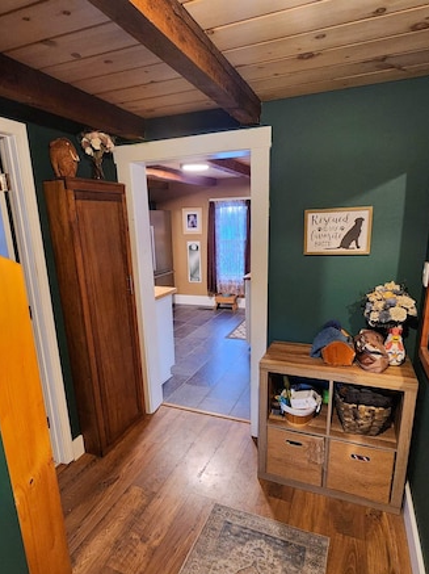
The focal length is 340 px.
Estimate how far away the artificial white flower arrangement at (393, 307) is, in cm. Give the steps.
Edges: (363, 305), (416, 305)
Physical span ≈ 27.8 cm
Span in pixels = 416 - 363 = 53 px
Depth = focal length · physical span / span in pixels = 340 · 27.8 / 53 = 178.3 cm
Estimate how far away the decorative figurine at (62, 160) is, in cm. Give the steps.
Edges: (64, 137), (64, 178)
Physical span ≈ 22.5 cm
Span in pixels = 178 - 137 = 41 px
Depth = focal length · physical span / span in pixels = 340 · 22.5 / 41 = 186.6 cm
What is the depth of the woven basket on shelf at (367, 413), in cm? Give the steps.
Edges: (335, 407), (394, 407)
Physical span ≈ 31.4 cm
Span in pixels = 394 - 335 = 59 px
Depth = focal length · physical span / span in pixels = 340 · 31.4 / 59 = 180.9 cm
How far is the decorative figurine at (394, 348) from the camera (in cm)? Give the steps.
Edges: (392, 327), (397, 366)
Physical span ≈ 20.7 cm
Span in pixels = √((397 - 392)² + (366 - 327)²) = 39 px
Depth = focal length · physical span / span in pixels = 340 · 20.7 / 39 = 180.5 cm
